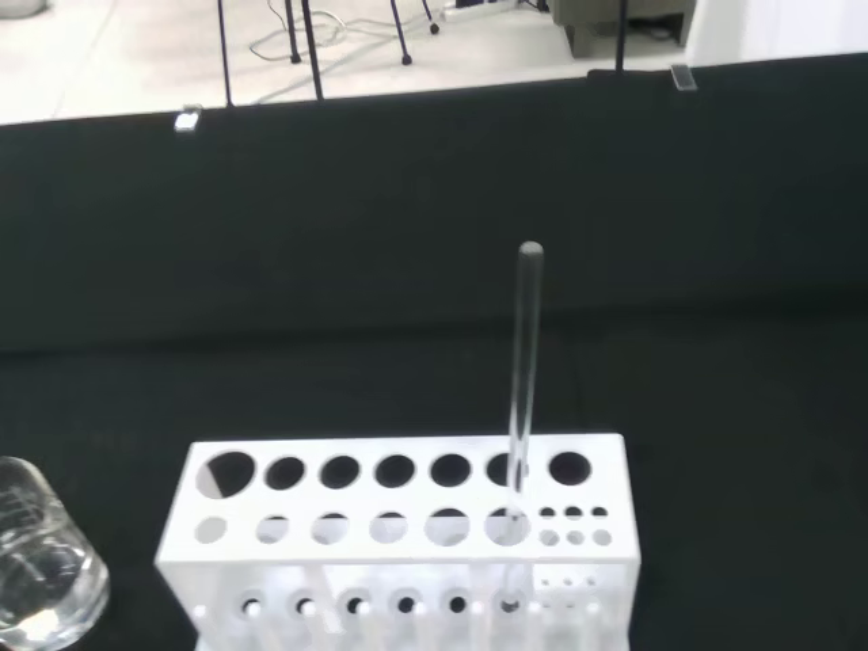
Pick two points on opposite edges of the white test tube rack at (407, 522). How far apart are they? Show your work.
Physical size ≈ 22.7 cm
Edge pixels: (160, 541), (638, 541)
Size in pixels = 638 − 160 = 478 px
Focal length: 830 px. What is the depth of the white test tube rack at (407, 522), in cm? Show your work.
Depth = focal length × physical size / size in pixels = 830 × 22.7 / 478 = 39.4 cm
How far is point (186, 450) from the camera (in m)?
0.553
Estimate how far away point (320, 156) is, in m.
0.785
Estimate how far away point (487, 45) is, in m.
2.448
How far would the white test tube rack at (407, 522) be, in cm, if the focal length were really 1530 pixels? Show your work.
Depth = focal length × physical size / size in pixels = 1530 × 22.7 / 478 = 72.7 cm
